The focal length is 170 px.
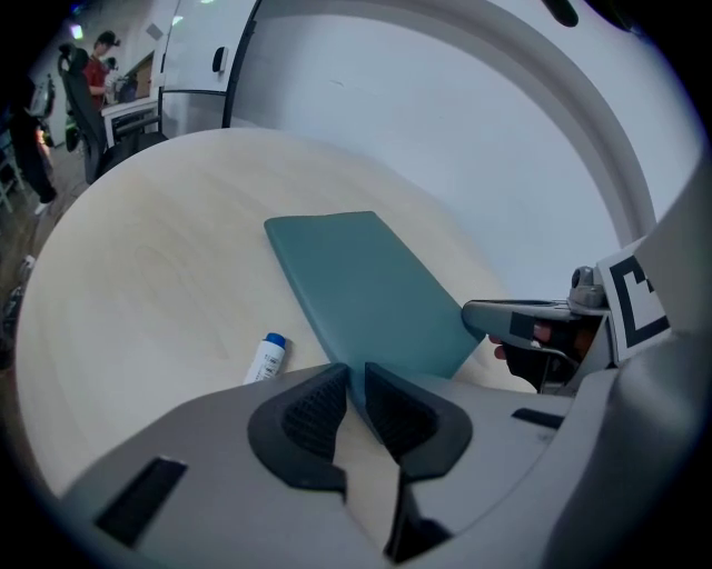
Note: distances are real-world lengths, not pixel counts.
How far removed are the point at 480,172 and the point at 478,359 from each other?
28.02 inches

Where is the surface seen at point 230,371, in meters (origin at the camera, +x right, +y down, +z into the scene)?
(-0.076, 0.054, 0.081)

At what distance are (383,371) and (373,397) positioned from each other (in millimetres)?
20

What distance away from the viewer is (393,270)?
0.537 feet

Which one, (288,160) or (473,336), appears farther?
(288,160)

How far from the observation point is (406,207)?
36.3 cm

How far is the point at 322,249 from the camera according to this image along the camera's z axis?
0.15 m

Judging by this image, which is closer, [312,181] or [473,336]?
[473,336]

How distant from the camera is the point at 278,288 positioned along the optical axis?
12.7 cm

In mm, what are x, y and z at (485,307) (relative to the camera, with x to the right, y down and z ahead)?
(119, 23, 133)

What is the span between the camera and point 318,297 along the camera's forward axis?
0.13 m

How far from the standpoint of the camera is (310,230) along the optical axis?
155 millimetres

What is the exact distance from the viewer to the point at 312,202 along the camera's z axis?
0.22 m

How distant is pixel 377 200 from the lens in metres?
0.31

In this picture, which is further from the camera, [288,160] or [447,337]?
[288,160]

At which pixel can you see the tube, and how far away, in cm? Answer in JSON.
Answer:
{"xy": [266, 358], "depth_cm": 9.0}

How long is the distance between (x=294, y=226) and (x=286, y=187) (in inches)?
4.64

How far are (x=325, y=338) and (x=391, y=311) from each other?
59 millimetres
